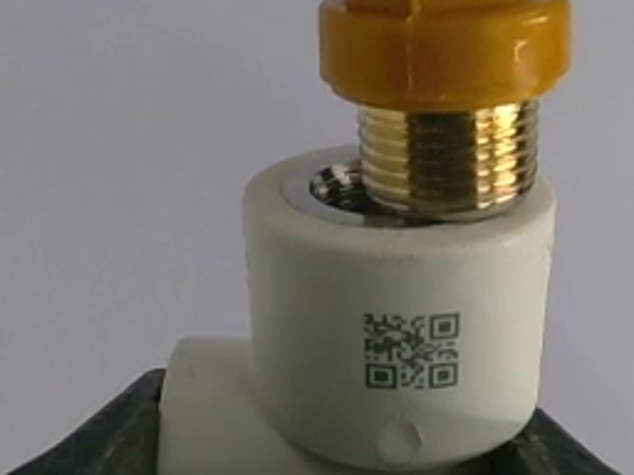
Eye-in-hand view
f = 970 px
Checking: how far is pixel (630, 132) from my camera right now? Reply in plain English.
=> 64.7 centimeters.
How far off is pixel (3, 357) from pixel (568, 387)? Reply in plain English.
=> They're about 39.0 centimeters apart.
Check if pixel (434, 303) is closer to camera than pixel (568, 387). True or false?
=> true
